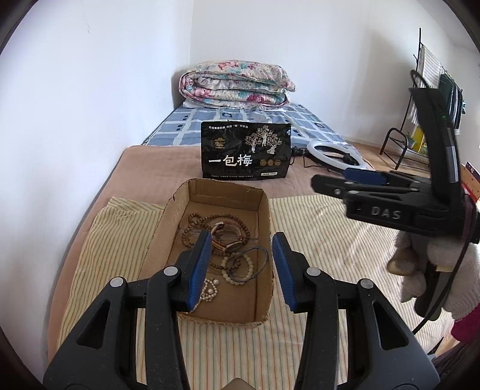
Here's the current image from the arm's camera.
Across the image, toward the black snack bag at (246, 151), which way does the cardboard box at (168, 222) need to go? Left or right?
right
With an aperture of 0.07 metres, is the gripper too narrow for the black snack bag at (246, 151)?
yes
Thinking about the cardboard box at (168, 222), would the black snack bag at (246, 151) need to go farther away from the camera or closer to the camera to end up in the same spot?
closer
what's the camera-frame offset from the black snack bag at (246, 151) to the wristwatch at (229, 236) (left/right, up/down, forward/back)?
left 0.036 metres, down 0.186 metres, back 0.132 metres
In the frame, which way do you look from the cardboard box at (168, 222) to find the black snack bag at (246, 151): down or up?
up
